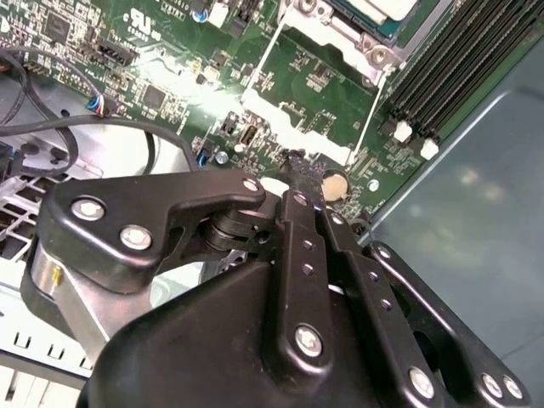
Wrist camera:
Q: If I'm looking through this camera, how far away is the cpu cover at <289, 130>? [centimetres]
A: 15.7 cm
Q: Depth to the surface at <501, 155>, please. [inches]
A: 6.5 in
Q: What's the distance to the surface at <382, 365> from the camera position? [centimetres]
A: 6.9 cm
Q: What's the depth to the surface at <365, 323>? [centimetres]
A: 8.0 cm
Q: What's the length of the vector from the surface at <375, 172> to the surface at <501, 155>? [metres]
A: 0.071 m
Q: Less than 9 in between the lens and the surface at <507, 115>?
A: Yes
